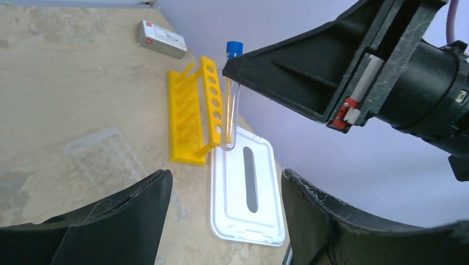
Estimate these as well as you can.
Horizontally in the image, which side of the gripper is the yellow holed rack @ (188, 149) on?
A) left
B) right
A
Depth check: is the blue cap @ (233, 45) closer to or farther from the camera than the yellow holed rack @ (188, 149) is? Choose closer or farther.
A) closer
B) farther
A
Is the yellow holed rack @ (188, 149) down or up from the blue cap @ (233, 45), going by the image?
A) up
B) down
B
